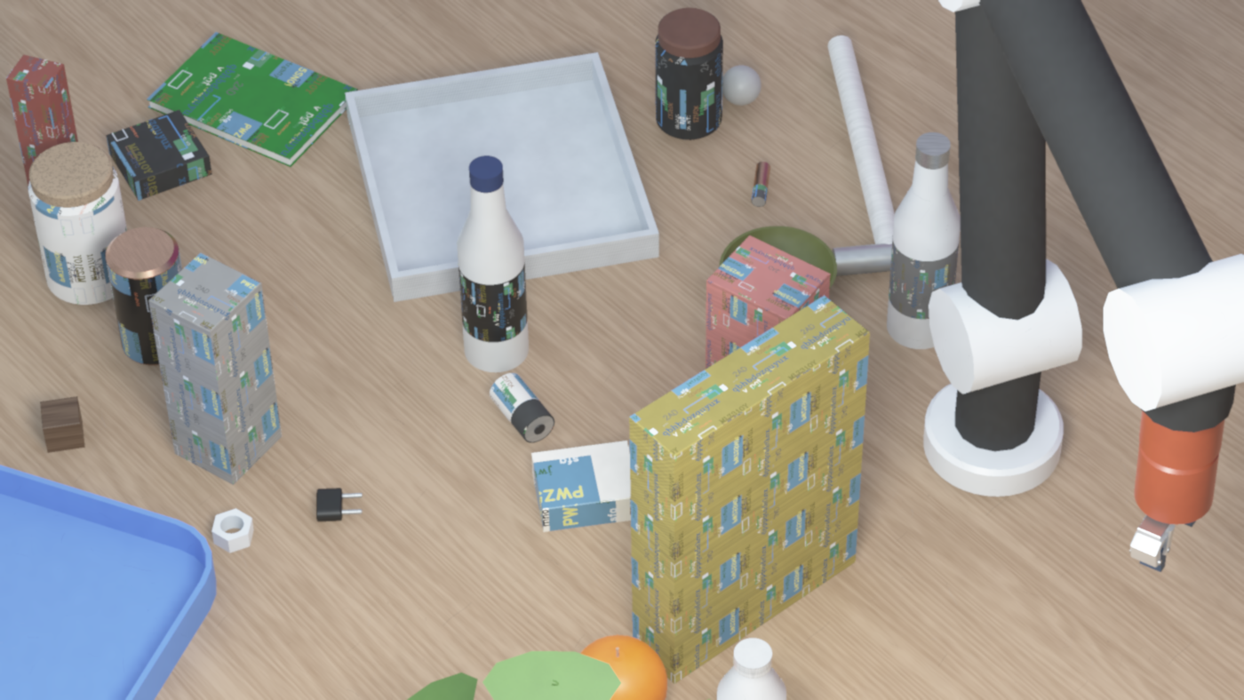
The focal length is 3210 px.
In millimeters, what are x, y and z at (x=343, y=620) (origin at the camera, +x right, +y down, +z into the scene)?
(-239, 232, 2755)

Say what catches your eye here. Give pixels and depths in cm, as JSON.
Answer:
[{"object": "box", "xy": [159, 155], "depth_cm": 312.2}, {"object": "battery", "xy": [761, 184], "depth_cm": 310.2}]

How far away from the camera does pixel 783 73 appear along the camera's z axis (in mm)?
3233

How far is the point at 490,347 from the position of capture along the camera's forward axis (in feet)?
9.613

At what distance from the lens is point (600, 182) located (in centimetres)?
312.2

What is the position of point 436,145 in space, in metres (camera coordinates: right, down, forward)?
(-0.183, -0.202, 3.162)

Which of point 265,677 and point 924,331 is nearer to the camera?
point 265,677

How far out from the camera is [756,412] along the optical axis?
2.537 m

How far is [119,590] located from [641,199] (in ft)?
2.105

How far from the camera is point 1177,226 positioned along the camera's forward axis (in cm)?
238.8

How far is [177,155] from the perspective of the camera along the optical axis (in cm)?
312.2

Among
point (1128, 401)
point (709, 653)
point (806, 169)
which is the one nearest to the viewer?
point (709, 653)

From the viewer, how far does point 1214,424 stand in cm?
240.7

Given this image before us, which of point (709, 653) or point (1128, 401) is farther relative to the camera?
point (1128, 401)

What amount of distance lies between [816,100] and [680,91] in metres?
0.165

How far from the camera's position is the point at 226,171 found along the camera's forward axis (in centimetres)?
314.4

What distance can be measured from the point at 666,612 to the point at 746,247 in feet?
1.197
